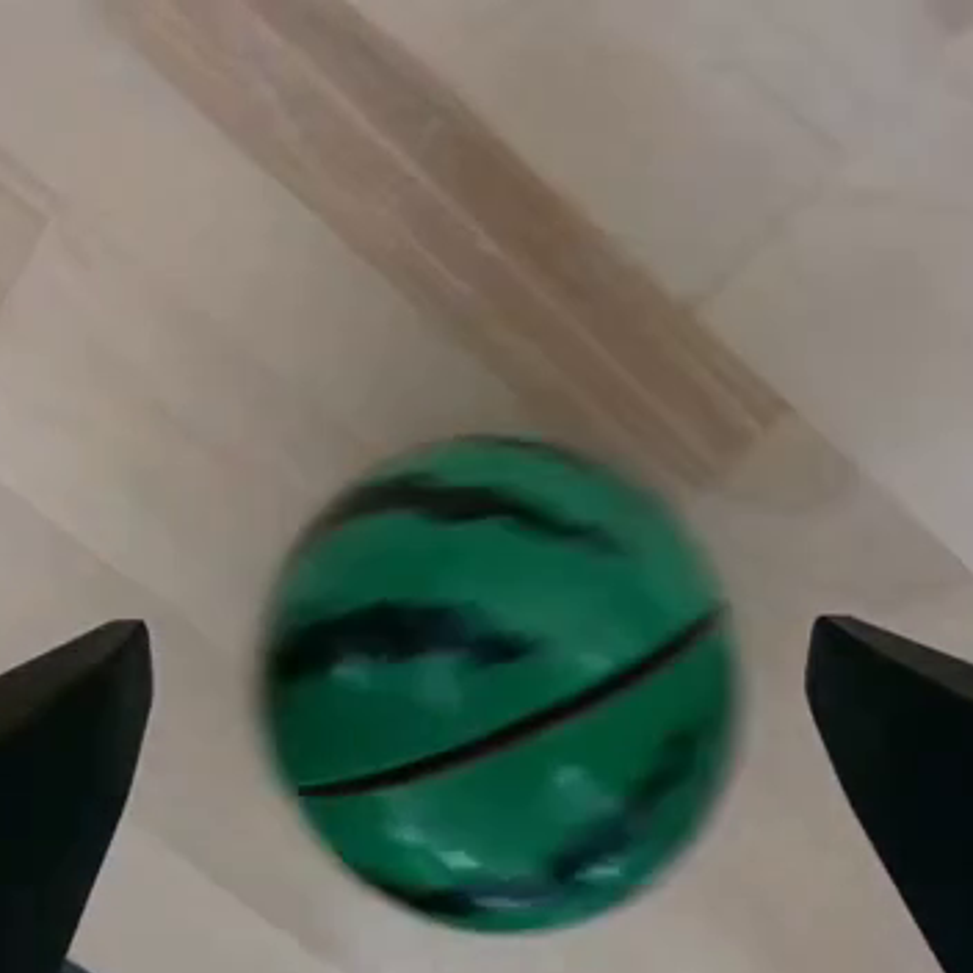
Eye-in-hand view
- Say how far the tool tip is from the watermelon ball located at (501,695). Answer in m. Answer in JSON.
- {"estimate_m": 0.013}
